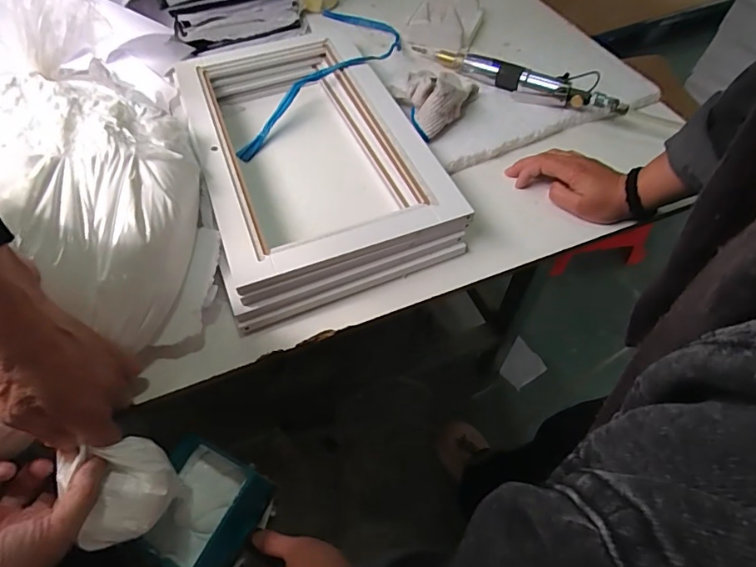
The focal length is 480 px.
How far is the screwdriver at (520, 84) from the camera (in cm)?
67.1
